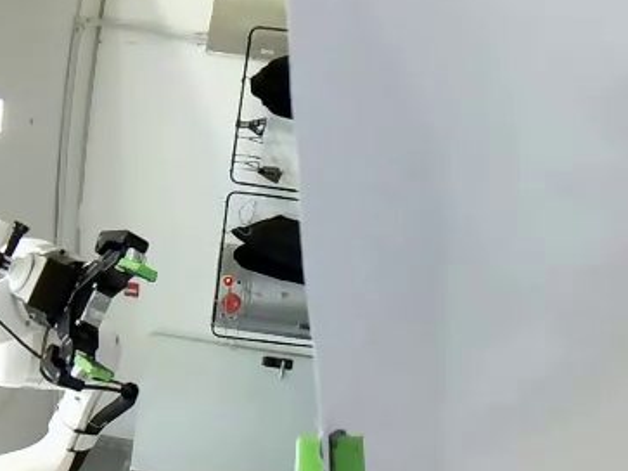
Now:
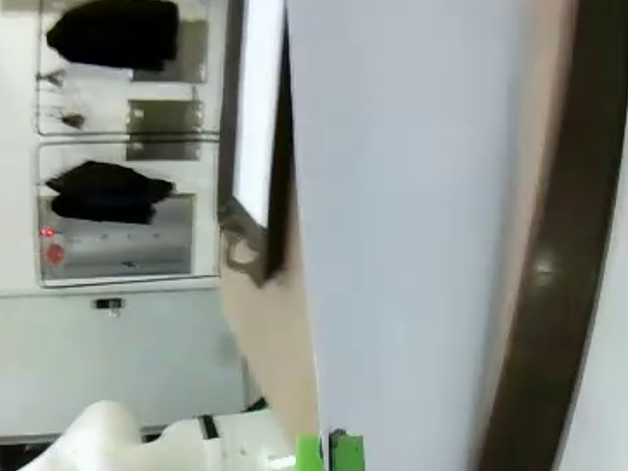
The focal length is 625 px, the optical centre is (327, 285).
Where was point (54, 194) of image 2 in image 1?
[239, 244]
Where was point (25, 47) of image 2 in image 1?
[227, 90]
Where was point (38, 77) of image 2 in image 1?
[239, 123]
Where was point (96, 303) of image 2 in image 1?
[263, 360]
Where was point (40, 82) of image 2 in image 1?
[240, 128]
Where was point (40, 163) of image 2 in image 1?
[229, 211]
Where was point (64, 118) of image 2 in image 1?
[261, 169]
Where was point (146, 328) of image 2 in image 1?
[312, 394]
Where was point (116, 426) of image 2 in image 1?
out of view
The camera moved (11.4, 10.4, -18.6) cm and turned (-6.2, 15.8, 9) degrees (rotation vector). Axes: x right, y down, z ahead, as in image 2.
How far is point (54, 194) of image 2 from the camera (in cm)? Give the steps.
In image 1: (239, 244)
Lens distortion: too large to triangulate
Depth ≈ 415.9 cm
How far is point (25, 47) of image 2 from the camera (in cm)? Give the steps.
In image 1: (227, 90)
Lens distortion: too large to triangulate
Depth ≈ 371.1 cm
